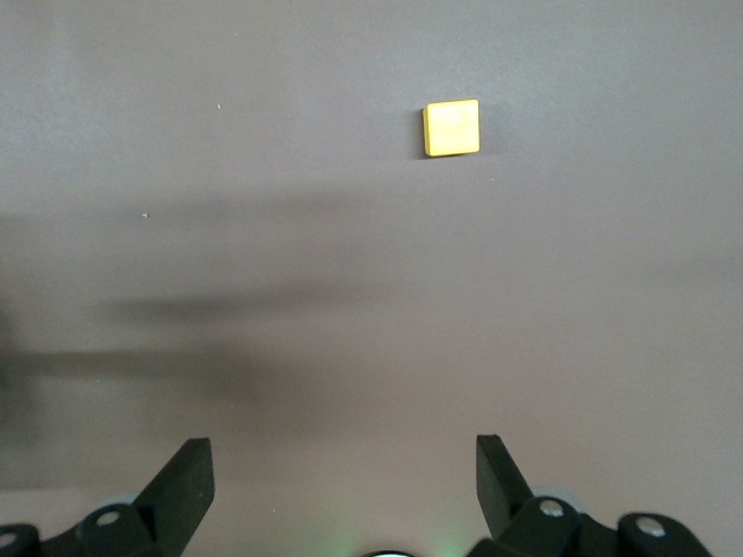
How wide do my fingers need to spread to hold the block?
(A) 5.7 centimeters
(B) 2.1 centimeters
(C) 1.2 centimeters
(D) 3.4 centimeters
A
